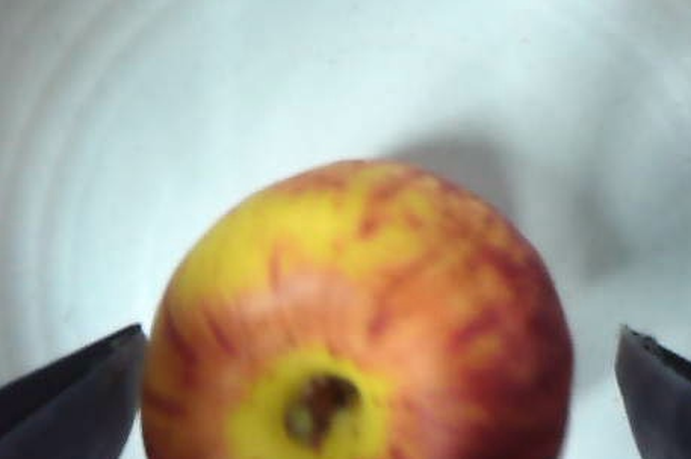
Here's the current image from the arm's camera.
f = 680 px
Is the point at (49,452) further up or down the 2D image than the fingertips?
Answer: Down.
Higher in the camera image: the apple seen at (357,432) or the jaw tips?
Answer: The jaw tips.
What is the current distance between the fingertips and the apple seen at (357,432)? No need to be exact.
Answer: 4 cm.
